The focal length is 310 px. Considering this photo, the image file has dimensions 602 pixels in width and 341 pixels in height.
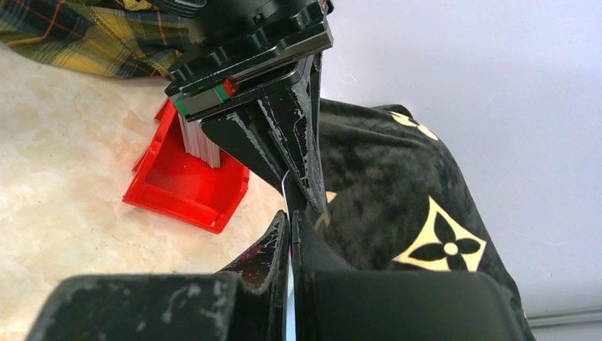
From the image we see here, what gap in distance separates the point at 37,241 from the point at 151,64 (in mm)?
250

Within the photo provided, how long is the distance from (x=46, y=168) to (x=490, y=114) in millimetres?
752

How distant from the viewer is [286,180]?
0.538 ft

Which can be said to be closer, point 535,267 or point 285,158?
point 285,158

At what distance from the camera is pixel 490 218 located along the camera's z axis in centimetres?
72.7

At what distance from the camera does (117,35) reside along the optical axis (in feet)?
1.262

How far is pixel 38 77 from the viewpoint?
1.140ft

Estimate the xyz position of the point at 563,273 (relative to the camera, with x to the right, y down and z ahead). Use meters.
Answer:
(0.602, 0.231, 0.697)

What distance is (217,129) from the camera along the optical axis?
148 millimetres

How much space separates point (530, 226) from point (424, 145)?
0.402 metres

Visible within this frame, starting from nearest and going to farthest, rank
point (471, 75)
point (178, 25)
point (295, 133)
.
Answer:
point (295, 133) < point (178, 25) < point (471, 75)

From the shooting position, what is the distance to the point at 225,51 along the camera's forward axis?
0.134m

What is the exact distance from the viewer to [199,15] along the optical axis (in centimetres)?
13.4

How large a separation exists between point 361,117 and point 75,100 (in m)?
0.413

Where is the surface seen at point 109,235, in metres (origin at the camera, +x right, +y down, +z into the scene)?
(-0.207, 0.068, 0.329)

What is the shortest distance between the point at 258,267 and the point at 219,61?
96mm

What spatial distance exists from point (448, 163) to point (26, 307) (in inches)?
22.40

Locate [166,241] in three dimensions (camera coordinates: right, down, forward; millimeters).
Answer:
(-162, 82, 367)

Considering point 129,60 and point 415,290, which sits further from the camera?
point 129,60

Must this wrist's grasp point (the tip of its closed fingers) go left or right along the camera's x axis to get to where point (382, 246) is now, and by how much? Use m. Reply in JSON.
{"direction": "right", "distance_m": 0.128}

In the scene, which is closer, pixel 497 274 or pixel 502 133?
pixel 497 274

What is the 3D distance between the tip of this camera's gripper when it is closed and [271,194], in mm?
370

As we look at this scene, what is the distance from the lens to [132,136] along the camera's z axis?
1.292 feet

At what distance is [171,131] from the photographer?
0.422 m

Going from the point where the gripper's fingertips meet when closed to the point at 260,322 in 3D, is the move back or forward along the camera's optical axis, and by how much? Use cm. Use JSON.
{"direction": "back", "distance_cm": 9.8}

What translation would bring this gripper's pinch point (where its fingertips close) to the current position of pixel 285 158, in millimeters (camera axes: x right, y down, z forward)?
(-4, -28, 6)

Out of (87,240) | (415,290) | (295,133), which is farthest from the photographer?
(87,240)
